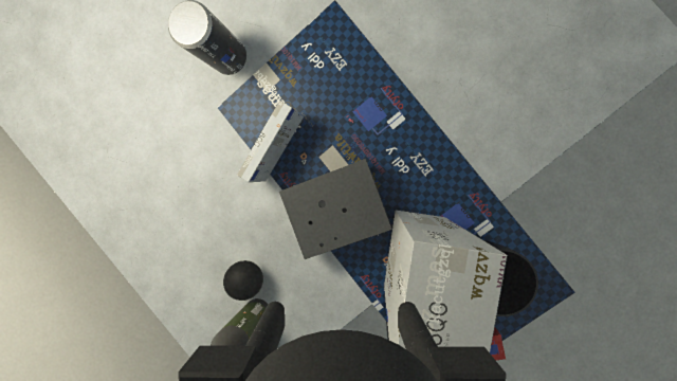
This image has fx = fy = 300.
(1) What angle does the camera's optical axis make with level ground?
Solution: 83 deg
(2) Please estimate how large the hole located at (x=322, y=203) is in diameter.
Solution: 0.012m
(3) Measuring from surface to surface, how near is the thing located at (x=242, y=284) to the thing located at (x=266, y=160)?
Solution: 0.140m
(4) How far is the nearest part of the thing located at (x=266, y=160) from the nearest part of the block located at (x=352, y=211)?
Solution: 0.045m
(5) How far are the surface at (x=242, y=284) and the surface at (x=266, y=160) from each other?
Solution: 0.205m
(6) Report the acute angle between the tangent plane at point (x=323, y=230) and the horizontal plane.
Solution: 0 deg
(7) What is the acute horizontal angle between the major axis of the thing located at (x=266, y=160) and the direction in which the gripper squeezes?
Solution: 58 deg
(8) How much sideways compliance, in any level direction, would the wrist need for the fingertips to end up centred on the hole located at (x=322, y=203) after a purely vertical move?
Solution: 0.069m
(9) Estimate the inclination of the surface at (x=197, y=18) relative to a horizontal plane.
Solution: 0 deg
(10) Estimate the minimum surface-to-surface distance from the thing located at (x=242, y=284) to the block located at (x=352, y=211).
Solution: 0.093m
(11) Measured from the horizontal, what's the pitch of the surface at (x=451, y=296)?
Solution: 0 deg
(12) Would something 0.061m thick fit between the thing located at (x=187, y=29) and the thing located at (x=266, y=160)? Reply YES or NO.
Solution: YES
